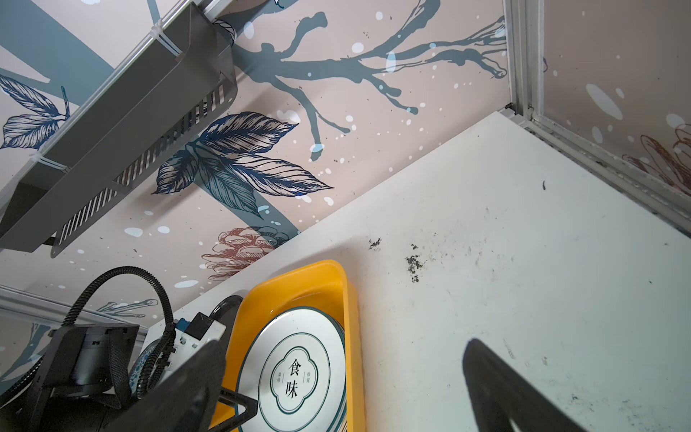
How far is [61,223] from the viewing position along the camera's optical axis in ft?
1.080

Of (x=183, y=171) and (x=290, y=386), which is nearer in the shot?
(x=290, y=386)

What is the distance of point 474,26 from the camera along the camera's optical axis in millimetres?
413

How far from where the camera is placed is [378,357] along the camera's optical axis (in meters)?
0.364

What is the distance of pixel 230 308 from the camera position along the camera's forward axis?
587 mm

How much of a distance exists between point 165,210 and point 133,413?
594 millimetres

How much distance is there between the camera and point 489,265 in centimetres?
35.2

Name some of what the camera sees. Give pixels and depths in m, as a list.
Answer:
- bin (348, 318): 0.341 m
- black slotted rack (131, 123): 0.262 m

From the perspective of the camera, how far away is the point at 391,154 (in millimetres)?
548

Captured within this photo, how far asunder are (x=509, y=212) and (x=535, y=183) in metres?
0.061

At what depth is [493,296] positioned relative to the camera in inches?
12.93

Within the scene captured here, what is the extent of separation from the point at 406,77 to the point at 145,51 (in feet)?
1.315

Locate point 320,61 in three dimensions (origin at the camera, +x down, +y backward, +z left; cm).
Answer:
(-24.2, -41.2, 3.9)

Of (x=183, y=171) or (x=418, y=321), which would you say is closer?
(x=418, y=321)

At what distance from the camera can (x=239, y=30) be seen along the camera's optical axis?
14.46 inches

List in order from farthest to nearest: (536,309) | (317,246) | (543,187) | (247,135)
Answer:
1. (317,246)
2. (247,135)
3. (543,187)
4. (536,309)

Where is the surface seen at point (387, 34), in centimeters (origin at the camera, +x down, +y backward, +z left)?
(-27.7, -40.1, -7.2)

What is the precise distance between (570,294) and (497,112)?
355mm
